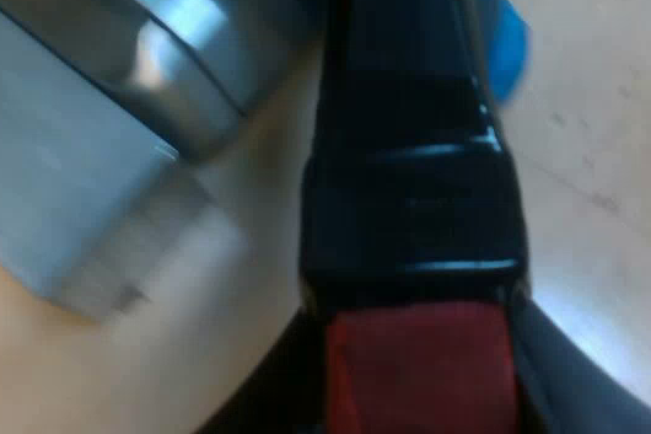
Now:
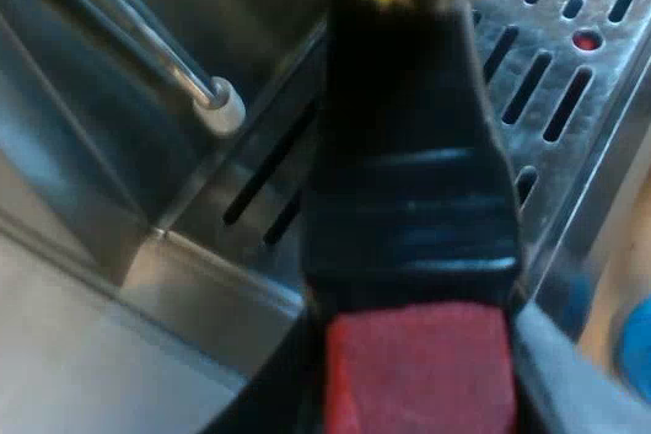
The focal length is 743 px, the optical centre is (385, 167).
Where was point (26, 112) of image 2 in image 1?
out of view
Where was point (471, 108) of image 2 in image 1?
moved
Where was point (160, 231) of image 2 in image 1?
out of view
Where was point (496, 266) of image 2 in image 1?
moved
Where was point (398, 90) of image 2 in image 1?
moved
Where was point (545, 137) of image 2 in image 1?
out of view
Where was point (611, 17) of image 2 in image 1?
out of view
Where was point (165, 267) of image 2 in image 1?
out of view
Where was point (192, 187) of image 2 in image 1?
out of view
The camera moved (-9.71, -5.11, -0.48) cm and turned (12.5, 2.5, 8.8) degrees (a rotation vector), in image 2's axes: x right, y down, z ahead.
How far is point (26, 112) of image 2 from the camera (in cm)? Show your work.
Same point in image 1: out of view, so can't triangulate
Depth ≈ 18.2 cm
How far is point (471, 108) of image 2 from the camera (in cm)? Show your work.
Same point in image 1: it moved, so can't triangulate
Depth ≈ 9.5 cm
